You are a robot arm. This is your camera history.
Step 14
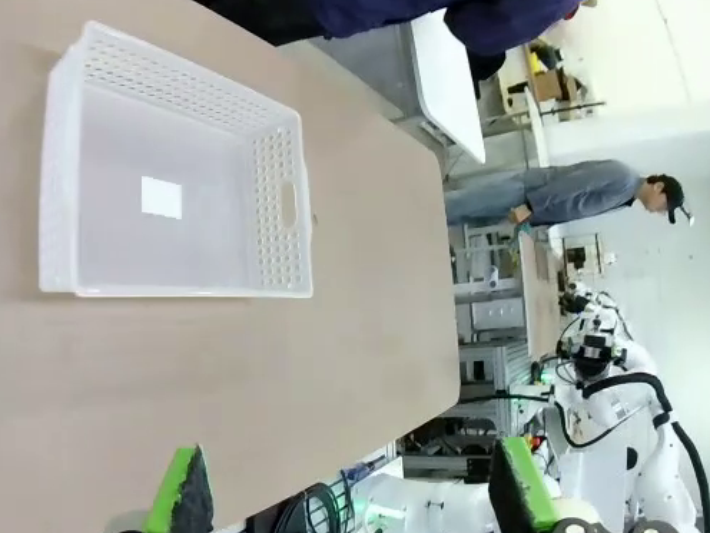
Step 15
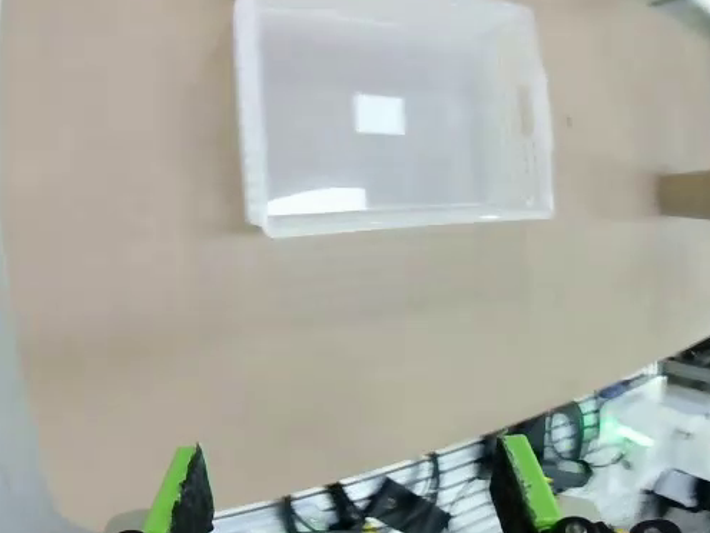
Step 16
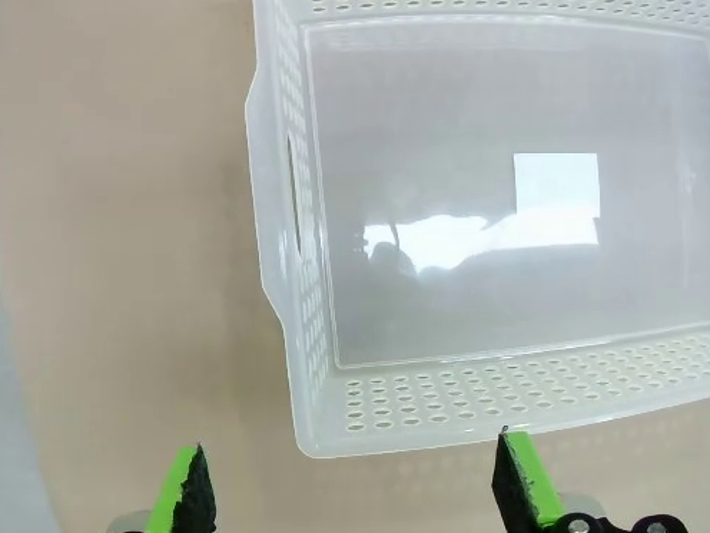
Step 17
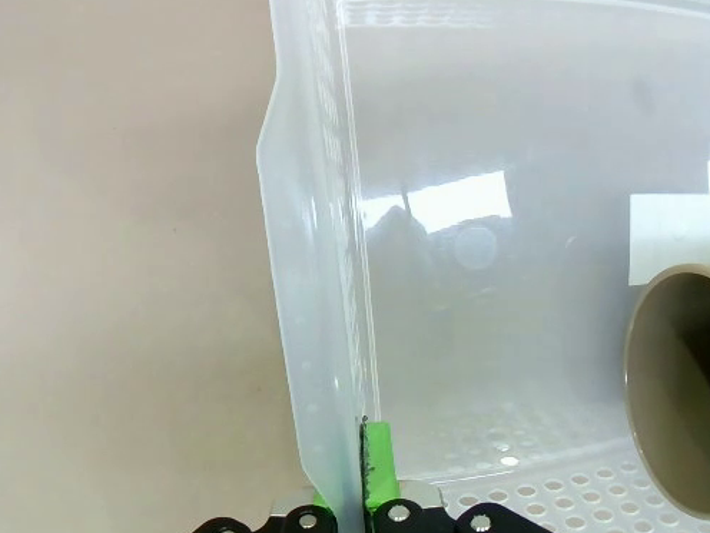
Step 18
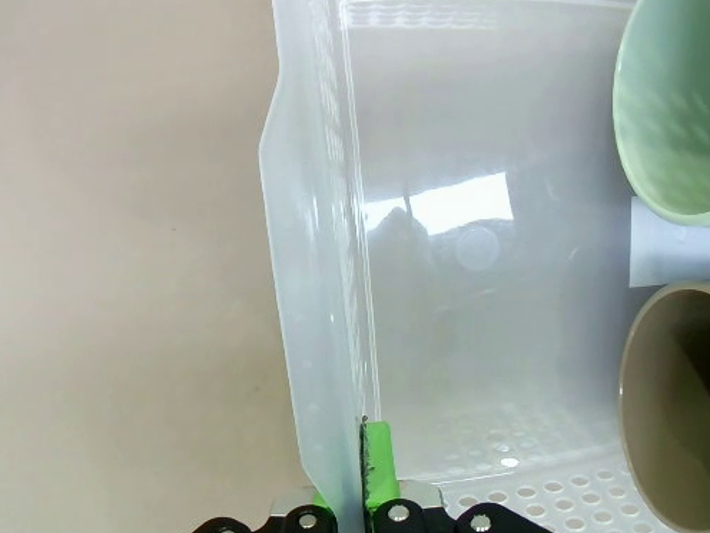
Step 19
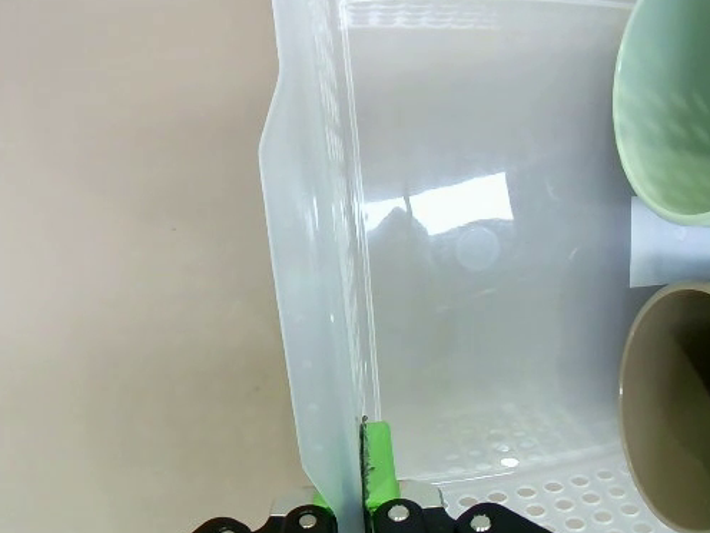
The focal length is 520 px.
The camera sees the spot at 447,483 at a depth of 0.221 m.
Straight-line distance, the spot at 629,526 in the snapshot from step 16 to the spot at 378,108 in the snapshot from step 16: 0.308 m.
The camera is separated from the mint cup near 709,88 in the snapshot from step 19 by 0.157 m.
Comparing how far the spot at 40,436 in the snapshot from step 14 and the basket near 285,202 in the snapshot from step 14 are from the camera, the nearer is the spot at 40,436 in the snapshot from step 14.
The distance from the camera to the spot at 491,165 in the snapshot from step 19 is 0.194 m.
